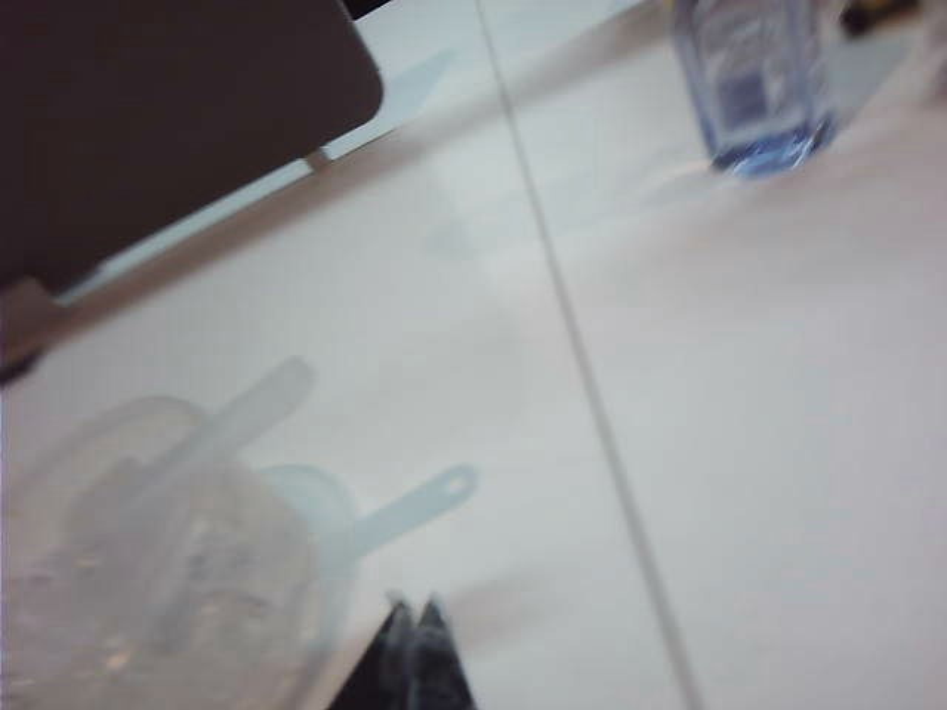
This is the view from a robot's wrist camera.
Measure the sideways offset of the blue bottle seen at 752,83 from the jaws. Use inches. Right: 5.1 inches
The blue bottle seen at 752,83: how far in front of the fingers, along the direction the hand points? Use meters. ~0.276 meters
